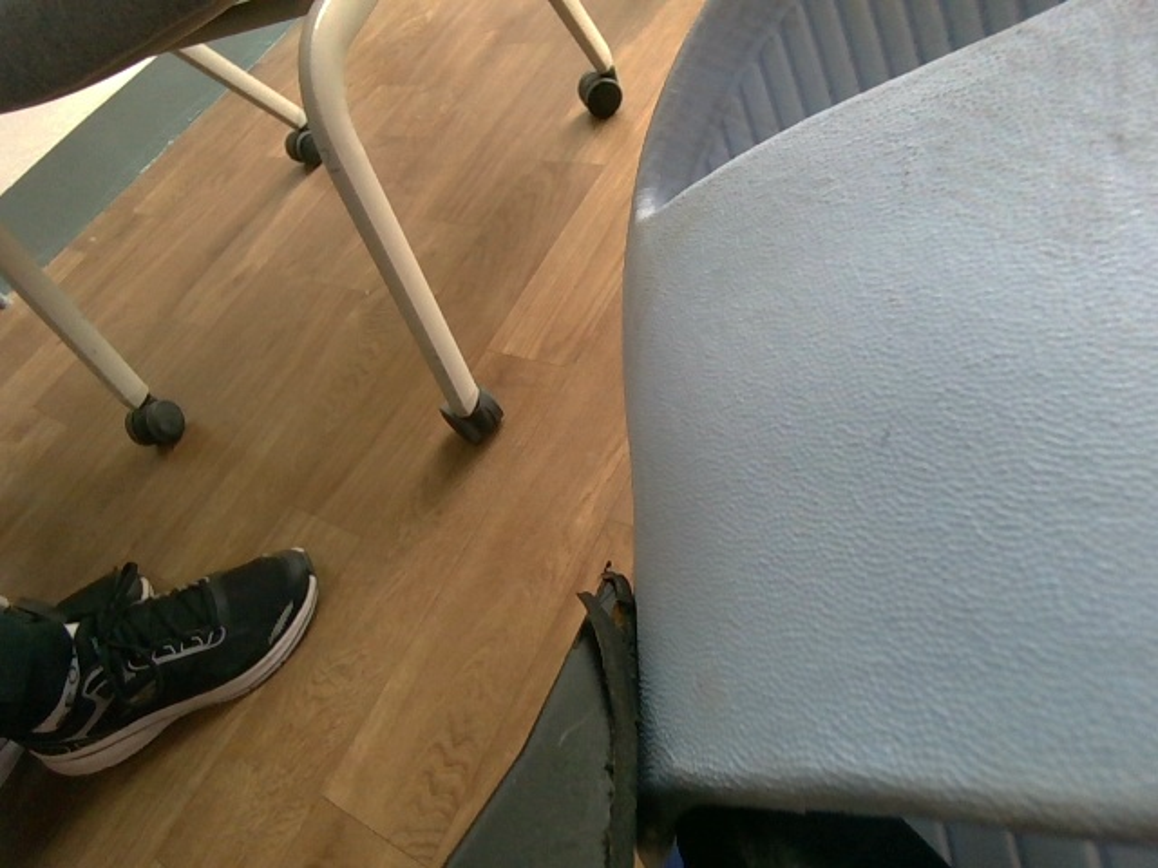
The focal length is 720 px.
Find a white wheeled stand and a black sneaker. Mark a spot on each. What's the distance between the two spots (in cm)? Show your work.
White wheeled stand: pixel (480, 411), depth ≈ 66.4 cm
Black sneaker: pixel (170, 655), depth ≈ 57.9 cm
Difference across the image ≈ 31.3 cm
Depth difference = 66.4 - 57.9 = 8.5 cm
Straight-line distance = √(difference across the image² + depth difference²) = √(31.3² + 8.5²) = 32.4 cm
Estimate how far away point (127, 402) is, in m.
0.80
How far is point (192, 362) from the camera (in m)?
0.92
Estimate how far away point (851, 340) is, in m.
0.06
